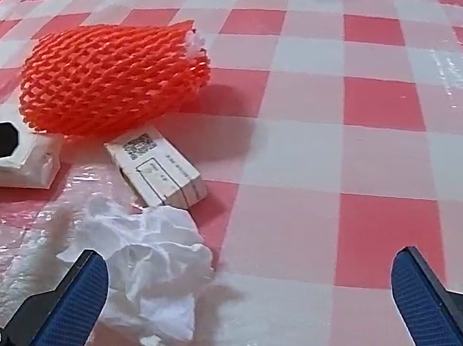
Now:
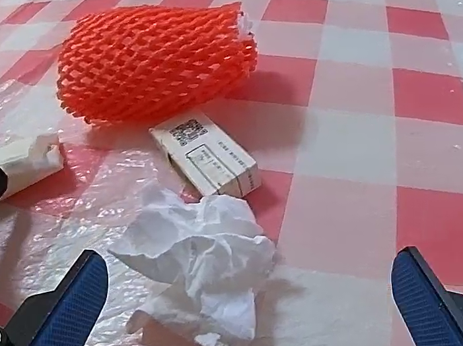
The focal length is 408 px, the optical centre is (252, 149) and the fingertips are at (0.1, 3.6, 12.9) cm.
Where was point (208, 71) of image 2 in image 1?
[157, 88]
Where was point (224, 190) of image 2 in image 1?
[168, 201]
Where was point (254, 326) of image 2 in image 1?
[193, 329]
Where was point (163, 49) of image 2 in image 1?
[115, 67]
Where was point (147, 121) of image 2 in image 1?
[103, 136]
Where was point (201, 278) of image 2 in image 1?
[139, 284]
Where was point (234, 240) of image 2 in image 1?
[172, 248]
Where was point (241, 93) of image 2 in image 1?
[193, 107]
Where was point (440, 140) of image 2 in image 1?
[388, 146]
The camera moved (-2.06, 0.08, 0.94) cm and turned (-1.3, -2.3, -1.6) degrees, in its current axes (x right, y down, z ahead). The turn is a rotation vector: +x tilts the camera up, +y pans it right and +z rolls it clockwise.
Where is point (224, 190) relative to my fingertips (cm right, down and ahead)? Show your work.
In image 1: (168, 201)
Lens distortion: small
With the camera's turn undone = (168, 201) rotated by (1.3, 2.3, 1.6) degrees = (184, 189)
Disparity in x = 184 − 224 = -40 px
Pixels from centre = 184 − 252 = -68 px
Depth = (focal length × move right − pixels from centre × move ahead) / disparity = (408 × (-2.06) − (-68) × 0.94) / (-40) = (-840.48 − (-63.92)) / (-40) = -776.56 / (-40) = 19.4 cm
Right of the camera = (x − centre x) × depth / focal length = (224 − 252) × 19.4 / 408 = -1.3 cm
Down from the camera = (y − centre y) × depth / focal length = (190 − 149) × 19.4 / 408 = 1.9 cm
Offset = (right, down, depth) − fingertips = (-1.3, 1.9, 19.4) − (0.1, 3.6, 12.9) = (-1.4, -1.7, 6.5) cm
Is that point where the fingertips would close? no
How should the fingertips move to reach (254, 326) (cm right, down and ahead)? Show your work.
In image 1: (193, 329)
Lens distortion: too large to triangulate
Depth ≈ 14.8 cm
Right of the camera ≈ 0.1 cm
Down from the camera ≈ 6.9 cm
Offset = (right, down, depth) − fingertips = (0.1, 6.9, 14.8) − (0.1, 3.6, 12.9) = (0.0, 3.3, 1.9) cm
Is that point where the fingertips would close? no
